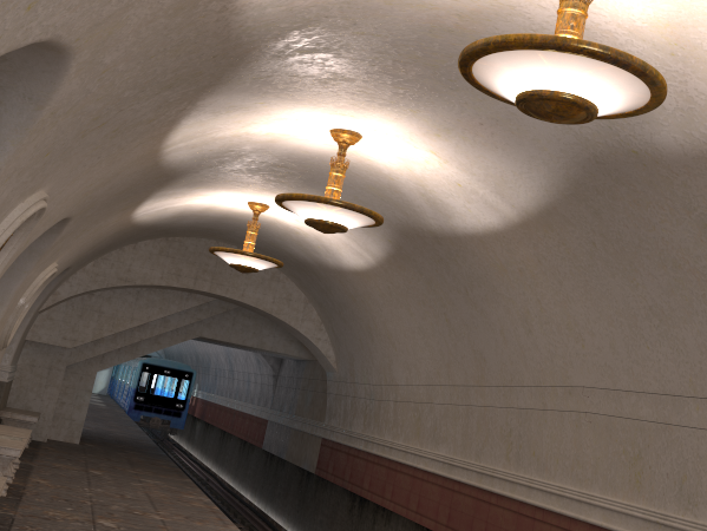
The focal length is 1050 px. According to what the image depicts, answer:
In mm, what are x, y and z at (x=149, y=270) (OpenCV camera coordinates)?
(-3520, 78, 18560)

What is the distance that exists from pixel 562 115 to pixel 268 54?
9.16ft

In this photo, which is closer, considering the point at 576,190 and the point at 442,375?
the point at 576,190

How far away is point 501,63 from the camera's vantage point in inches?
186

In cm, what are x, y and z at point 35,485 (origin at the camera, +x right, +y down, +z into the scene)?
(-376, 260, 1303)

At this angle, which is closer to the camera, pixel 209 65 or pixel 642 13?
pixel 642 13

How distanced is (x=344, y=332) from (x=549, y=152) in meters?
10.4

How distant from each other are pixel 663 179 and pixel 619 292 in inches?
69.0

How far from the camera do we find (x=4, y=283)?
1154 centimetres

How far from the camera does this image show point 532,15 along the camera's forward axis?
19.9 ft

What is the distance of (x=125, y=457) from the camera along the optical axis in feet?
63.8

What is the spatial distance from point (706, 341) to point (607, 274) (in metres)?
1.24

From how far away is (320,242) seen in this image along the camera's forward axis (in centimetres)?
1531

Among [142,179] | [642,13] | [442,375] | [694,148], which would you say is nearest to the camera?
[642,13]

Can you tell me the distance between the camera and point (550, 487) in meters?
10.4

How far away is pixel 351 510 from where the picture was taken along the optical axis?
17395mm

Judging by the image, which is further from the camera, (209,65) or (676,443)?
(676,443)

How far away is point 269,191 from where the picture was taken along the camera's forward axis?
13.3m

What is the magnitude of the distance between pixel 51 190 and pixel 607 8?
4339 mm

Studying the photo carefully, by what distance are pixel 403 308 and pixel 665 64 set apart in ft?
28.4

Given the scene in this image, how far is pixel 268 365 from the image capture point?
25763 mm

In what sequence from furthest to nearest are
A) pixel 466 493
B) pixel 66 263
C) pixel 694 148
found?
1. pixel 66 263
2. pixel 466 493
3. pixel 694 148

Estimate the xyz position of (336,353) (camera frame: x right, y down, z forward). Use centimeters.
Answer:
(-28, 157, 1903)
